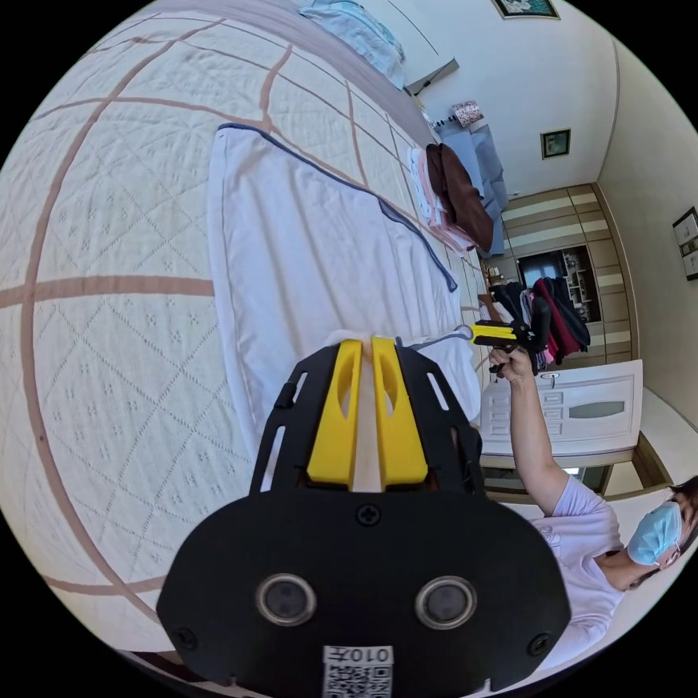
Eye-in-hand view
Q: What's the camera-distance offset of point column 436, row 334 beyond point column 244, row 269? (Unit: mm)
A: approximately 231 mm
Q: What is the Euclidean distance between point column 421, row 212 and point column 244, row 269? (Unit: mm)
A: approximately 466 mm
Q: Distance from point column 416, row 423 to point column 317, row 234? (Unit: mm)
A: approximately 201 mm
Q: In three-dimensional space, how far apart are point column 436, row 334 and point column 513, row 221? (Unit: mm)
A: approximately 3932 mm
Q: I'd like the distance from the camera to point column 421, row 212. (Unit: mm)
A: approximately 449 mm
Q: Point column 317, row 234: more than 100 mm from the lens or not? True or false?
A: true
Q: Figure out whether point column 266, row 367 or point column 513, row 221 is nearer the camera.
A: point column 266, row 367
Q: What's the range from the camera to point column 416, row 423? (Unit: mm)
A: approximately 76 mm
